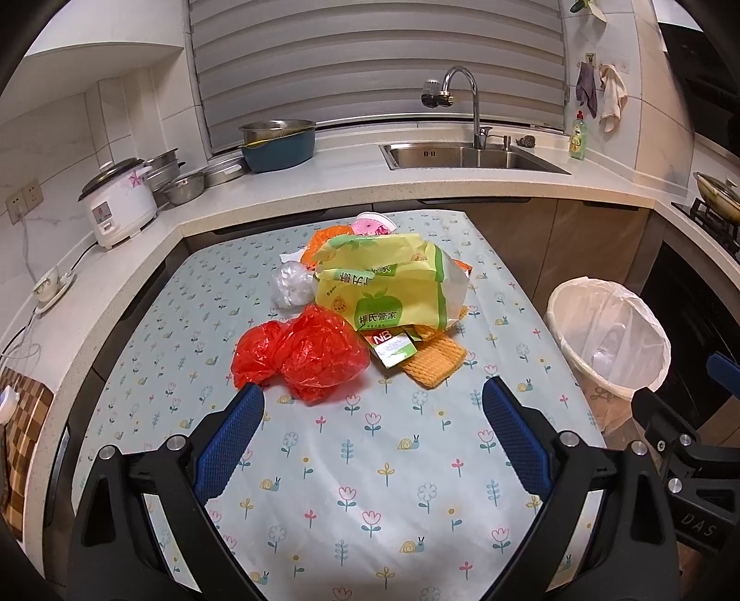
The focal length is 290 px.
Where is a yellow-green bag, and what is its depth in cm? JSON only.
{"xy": [379, 282], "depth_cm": 27.2}
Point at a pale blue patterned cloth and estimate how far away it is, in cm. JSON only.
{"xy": [386, 489], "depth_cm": 20.3}
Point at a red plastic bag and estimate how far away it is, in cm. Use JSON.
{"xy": [317, 351], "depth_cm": 25.5}
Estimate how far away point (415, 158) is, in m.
0.989
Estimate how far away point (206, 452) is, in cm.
6.5
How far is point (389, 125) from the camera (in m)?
0.992
